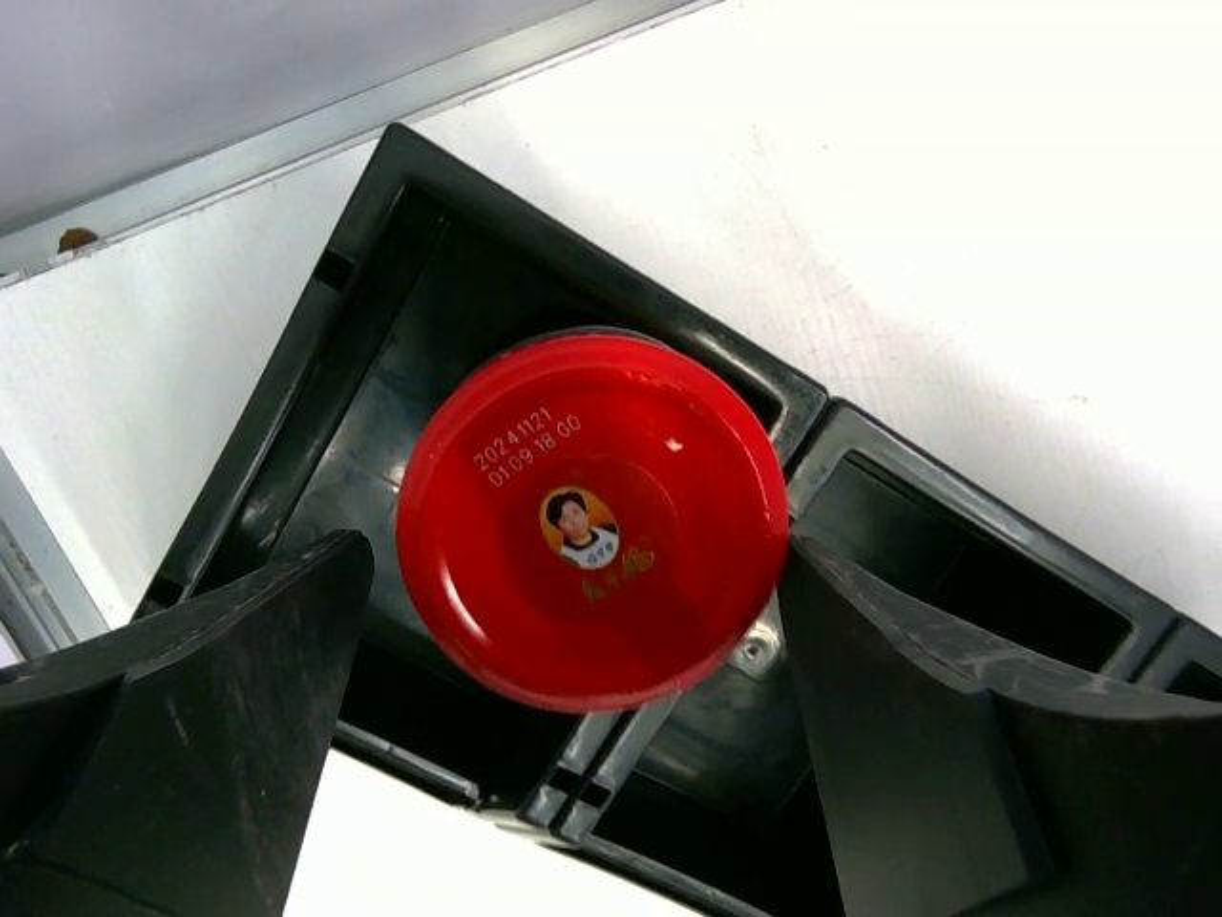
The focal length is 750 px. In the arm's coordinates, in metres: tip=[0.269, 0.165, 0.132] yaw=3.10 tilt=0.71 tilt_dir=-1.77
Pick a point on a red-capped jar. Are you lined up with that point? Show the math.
Red-capped jar: at (592, 545)
Spot straight below the gripper: (569, 550)
Gap right in the image ~ 0.001 m
Gap up in the image ~ 0.008 m
Image right, in the arm's axes = (cos(yaw), sin(yaw)) = (cos(3.10), sin(3.10)) = (-0.999, 0.042)
Image up, in the arm's axes = (-sin(yaw), cos(yaw)) = (-0.042, -0.999)
Move = gap right * image right + gap up * image up = 0.001 * (-0.999, 0.042) + 0.008 * (-0.042, -0.999) = (-0.001, -0.008) m
Target = tip + move = (0.269, 0.165) + (-0.001, -0.008) = (0.268, 0.157) m
Length of the move = sqrt((-0.001)**2 + (-0.008)**2) = 0.008 m
Lined up (within 0.02 m)? 0.008 < 0.02, so yes
